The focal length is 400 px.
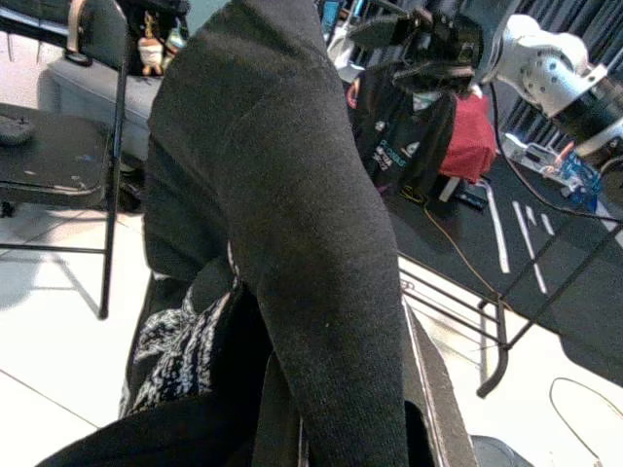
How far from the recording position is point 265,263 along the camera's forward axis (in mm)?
67

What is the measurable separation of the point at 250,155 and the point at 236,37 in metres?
0.031

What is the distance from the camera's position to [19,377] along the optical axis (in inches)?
32.71

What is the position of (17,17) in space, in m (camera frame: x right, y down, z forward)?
(-0.609, -0.441, 0.811)

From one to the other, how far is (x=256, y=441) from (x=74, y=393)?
982 millimetres

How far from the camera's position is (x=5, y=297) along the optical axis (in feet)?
3.007

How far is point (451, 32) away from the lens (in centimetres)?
32.4

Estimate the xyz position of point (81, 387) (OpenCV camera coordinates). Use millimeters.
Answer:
(-505, 337, 854)

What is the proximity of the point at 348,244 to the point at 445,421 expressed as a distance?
0.032 meters

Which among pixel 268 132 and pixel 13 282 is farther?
pixel 13 282

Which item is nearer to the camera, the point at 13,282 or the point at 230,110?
the point at 230,110

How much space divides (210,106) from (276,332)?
0.201 feet

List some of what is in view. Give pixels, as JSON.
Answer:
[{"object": "dark garment", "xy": [403, 145]}, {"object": "dark floor mat", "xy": [582, 307]}, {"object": "red cloth", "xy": [471, 135]}]

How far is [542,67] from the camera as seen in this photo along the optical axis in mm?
345

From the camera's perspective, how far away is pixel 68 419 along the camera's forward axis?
0.812 m

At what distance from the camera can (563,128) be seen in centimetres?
35.8

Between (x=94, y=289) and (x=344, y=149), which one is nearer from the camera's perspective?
(x=344, y=149)

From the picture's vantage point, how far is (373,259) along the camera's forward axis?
0.061 metres
